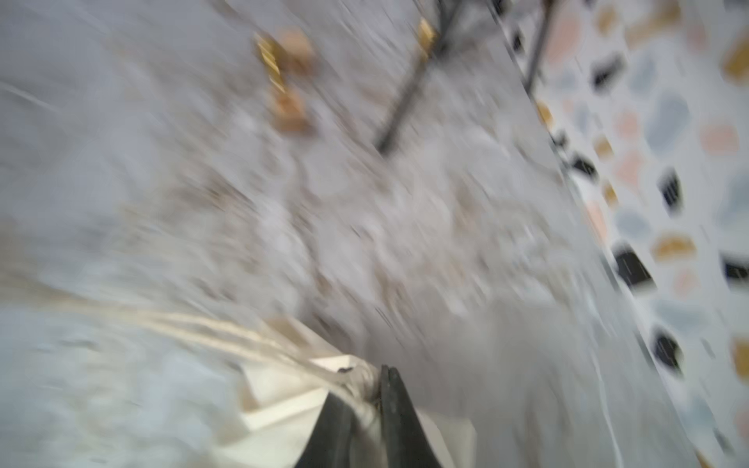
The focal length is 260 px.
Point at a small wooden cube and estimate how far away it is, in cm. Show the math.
Location: (295, 43)
Endpoints: (283, 55), (313, 49)
Span in the image = √((313 − 283)² + (55 − 49)²) = 31 px
Real span ≈ 3.4 cm
Depth = focal length × real span ÷ span in the image = 260 × 3.4 ÷ 31 = 28.5 cm
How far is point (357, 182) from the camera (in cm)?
28.7
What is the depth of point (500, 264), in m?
0.303
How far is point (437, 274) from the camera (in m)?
0.277
